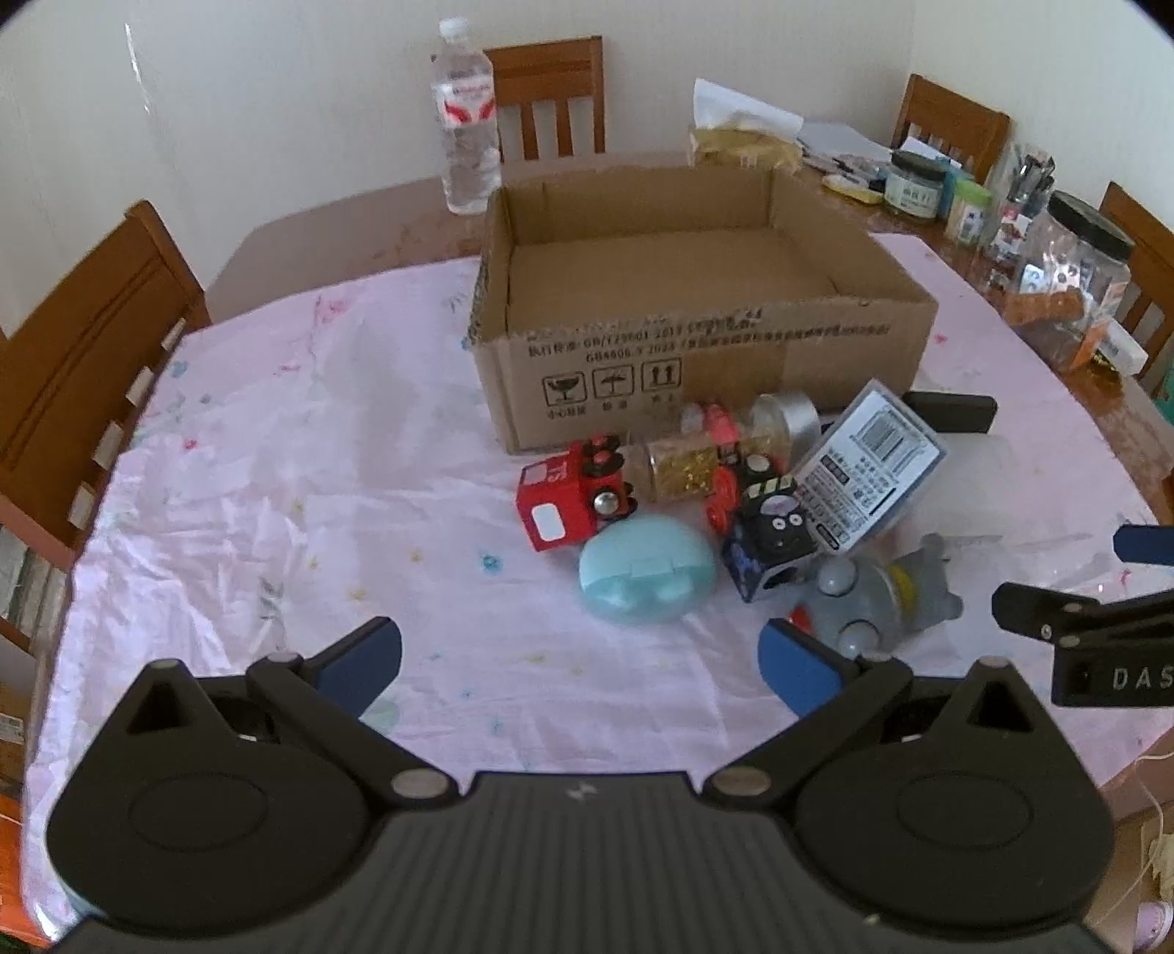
Work out whether the pale blue oval case or the counter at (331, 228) is the more distant one.
A: the pale blue oval case
B: the counter
B
Distance of the pink cloth from the lens?
A: 30 cm
B: 18 cm
A
what depth is the black cube toy at
A: 39 cm
B: 21 cm
C: 75 cm
D: 11 cm
B
Is the breadth of the pale blue oval case smaller than 10 cm?
A: Yes
B: No
A
I need to know which of the red toy truck and the cardboard box is farther from the camera.
A: the cardboard box
B: the red toy truck
A
